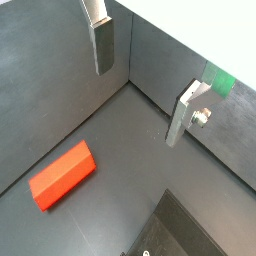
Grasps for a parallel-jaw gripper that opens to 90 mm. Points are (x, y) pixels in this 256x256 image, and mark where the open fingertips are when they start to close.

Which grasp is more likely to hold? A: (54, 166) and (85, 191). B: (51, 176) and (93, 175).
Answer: A

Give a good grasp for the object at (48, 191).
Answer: [[67, 150], [82, 203]]

